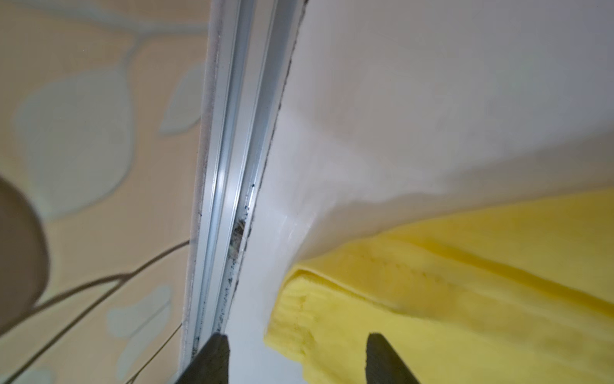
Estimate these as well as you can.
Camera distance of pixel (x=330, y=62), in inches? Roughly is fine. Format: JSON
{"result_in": 3}
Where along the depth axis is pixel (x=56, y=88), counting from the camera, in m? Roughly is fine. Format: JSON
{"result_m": 0.10}
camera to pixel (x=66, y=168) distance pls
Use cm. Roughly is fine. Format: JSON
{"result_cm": 11}
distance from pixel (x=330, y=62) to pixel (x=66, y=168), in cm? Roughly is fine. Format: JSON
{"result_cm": 12}
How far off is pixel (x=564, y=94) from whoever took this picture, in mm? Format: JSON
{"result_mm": 68}
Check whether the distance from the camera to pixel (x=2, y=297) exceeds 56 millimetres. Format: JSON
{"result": true}
